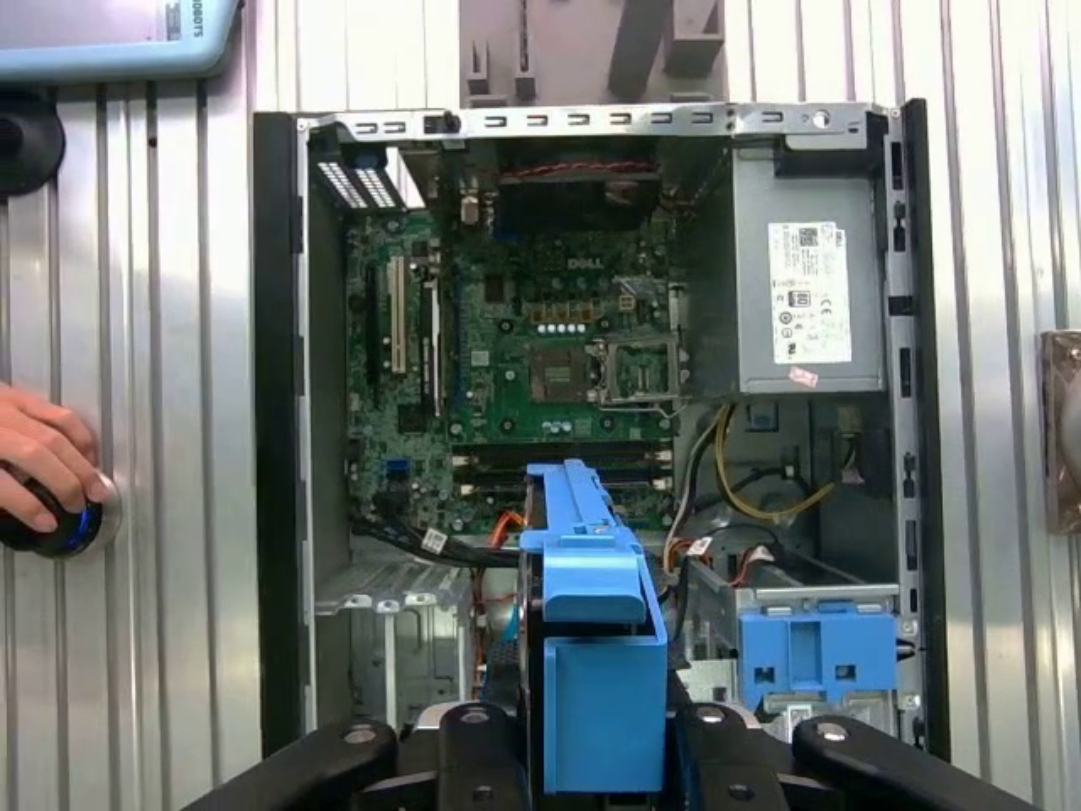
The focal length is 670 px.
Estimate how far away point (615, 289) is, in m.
0.51
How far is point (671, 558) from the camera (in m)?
0.48
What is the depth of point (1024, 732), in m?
0.52
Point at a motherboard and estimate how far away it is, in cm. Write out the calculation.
Position in the image: (504, 353)
Endpoints: (348, 372), (684, 372)
Span in the image = 684 − 348 = 336 px
Real span ≈ 24.7 cm
Distance from the camera = focal length × real span / span in the image = 670 × 24.7 / 336 = 49.3 cm
